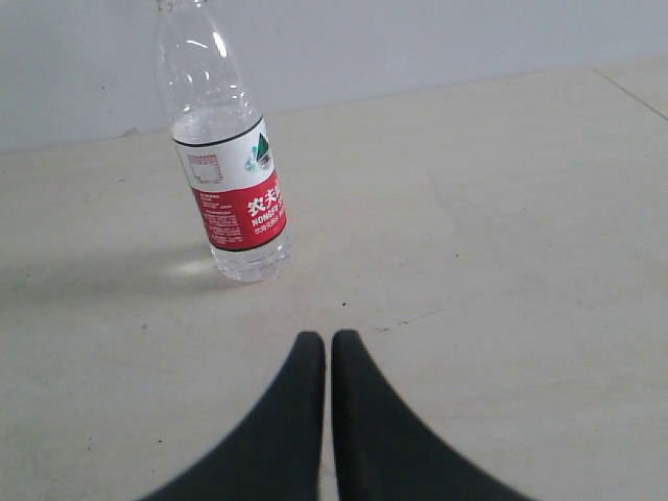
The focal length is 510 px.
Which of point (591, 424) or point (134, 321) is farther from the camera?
point (134, 321)

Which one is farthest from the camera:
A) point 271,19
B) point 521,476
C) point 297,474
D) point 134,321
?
point 271,19

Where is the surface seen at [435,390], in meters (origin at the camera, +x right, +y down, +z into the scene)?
(0.061, 0.095, 0.303)

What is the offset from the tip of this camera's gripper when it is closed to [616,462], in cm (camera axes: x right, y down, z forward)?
(14.1, 8.4, 13.7)

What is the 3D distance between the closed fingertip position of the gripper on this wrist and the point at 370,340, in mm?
225

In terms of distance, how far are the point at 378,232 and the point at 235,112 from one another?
16.3 cm

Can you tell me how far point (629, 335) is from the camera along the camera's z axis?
317 millimetres

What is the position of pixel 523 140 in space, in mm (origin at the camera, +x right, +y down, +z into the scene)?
(194, -90, 525)

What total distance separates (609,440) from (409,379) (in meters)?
0.11

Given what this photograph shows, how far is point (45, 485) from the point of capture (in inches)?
11.35

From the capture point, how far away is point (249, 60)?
616mm

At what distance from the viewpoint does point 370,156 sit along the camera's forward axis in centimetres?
54.1

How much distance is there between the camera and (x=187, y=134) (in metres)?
0.33

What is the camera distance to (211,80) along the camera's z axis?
0.33 m

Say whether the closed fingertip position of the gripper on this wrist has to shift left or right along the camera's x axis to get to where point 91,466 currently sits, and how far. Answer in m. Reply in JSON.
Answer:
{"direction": "left", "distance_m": 0.136}

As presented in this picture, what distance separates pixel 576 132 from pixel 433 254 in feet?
0.79

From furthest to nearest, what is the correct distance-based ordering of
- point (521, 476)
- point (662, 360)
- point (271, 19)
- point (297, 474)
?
point (271, 19) > point (662, 360) > point (521, 476) > point (297, 474)

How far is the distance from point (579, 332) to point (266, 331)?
204mm

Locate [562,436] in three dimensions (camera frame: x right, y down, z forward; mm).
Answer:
(120, 109, 271)

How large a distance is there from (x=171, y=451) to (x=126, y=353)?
0.09m

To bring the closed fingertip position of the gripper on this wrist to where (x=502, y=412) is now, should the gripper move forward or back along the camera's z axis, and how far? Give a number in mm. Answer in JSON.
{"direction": "forward", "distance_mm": 166}

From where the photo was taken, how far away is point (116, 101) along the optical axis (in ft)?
2.09

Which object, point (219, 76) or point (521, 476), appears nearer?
point (521, 476)

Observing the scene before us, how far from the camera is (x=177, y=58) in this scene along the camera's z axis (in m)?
0.32

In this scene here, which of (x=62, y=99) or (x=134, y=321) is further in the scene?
(x=62, y=99)

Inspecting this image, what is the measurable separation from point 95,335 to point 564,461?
315 millimetres

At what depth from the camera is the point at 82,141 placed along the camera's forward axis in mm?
665
